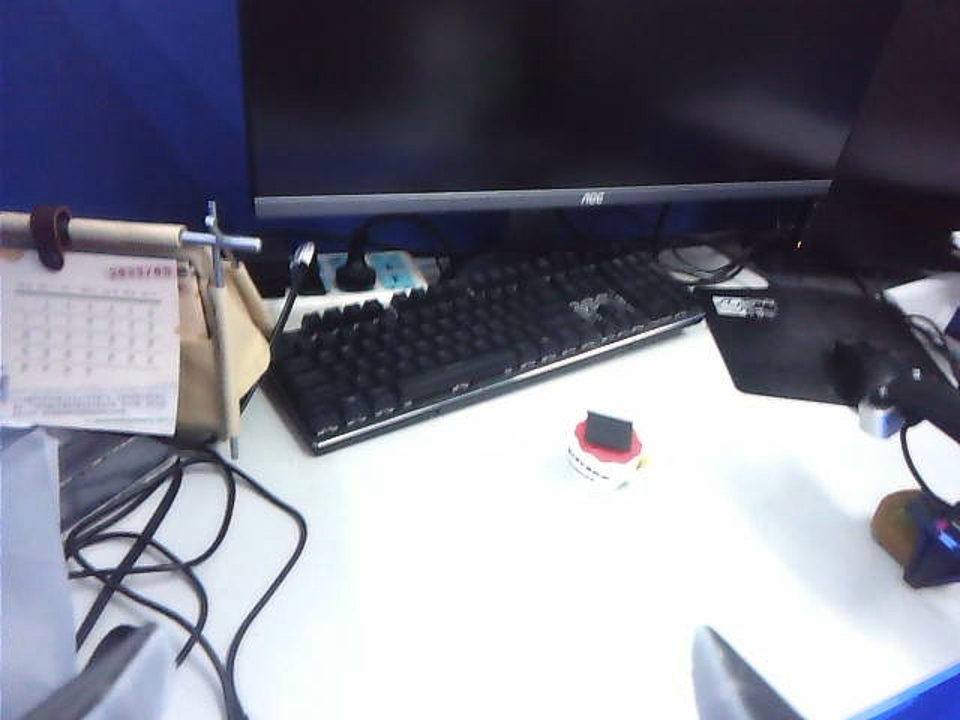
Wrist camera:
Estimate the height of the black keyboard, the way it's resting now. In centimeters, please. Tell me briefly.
It stands 4.6 centimeters high.
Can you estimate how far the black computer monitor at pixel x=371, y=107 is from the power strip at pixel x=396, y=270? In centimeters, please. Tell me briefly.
About 20.5 centimeters, straight-line.
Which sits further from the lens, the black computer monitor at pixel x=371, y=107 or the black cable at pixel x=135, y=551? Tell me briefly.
The black computer monitor.
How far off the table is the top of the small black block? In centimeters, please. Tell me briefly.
It reaches 5.8 centimeters.
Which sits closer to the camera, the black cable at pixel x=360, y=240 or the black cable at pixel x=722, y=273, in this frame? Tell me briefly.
It looks like the black cable at pixel x=360, y=240 is nearer.
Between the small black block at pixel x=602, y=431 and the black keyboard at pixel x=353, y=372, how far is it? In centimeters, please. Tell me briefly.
My estimate is 20.4 centimeters.
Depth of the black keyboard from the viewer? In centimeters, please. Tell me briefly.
54.9 centimeters, roughly.
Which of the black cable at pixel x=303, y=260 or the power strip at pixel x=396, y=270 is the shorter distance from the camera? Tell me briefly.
The black cable.
